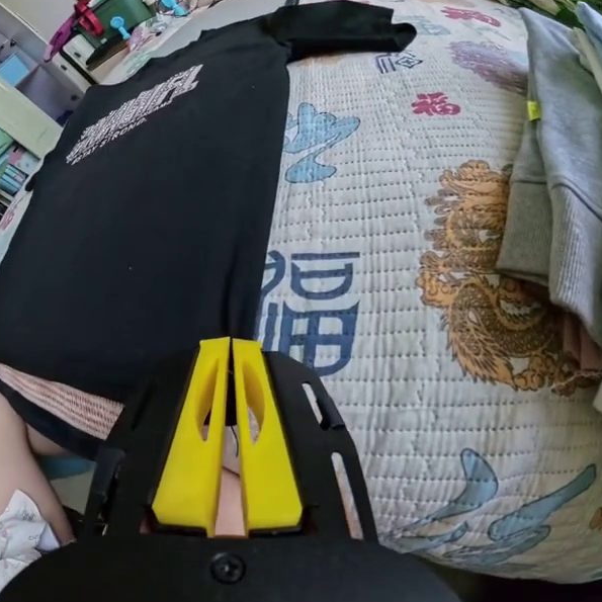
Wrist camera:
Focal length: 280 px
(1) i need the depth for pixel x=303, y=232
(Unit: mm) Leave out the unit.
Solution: 294
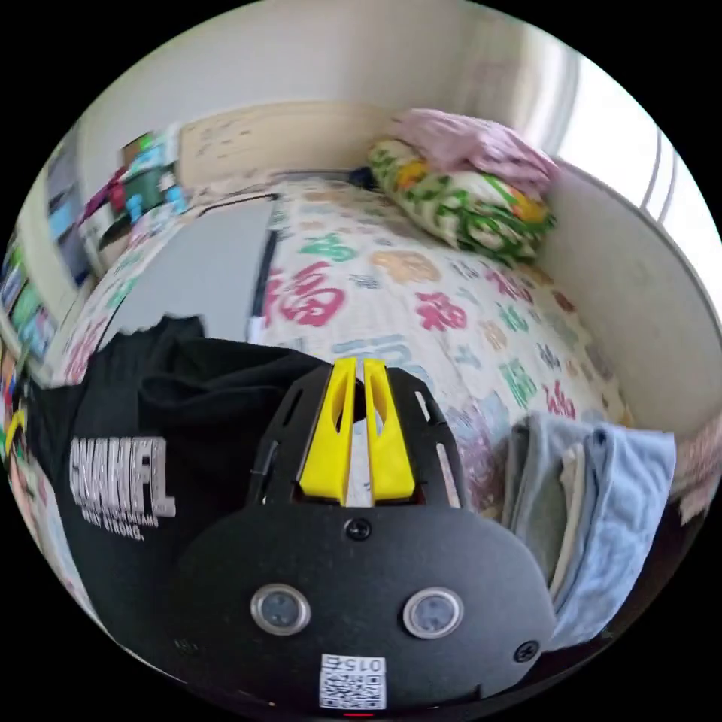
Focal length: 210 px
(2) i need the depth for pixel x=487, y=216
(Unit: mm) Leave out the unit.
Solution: 781
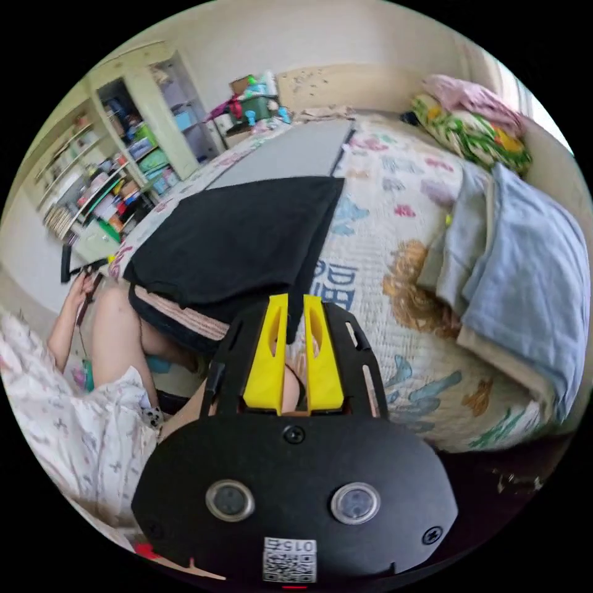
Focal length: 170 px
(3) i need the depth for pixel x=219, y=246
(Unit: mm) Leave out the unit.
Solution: 465
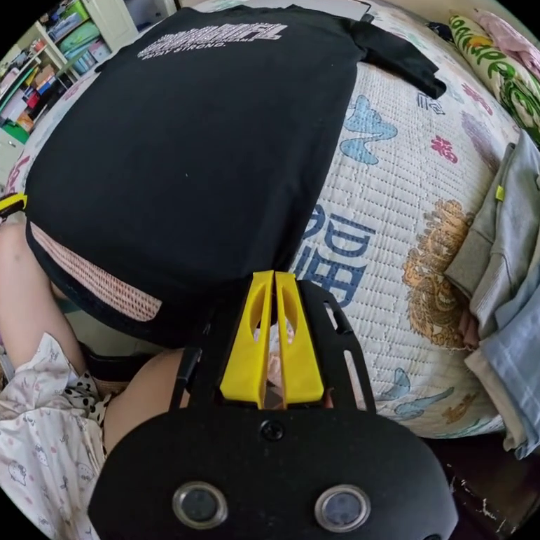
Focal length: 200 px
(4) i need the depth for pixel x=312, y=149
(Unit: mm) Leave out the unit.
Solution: 239
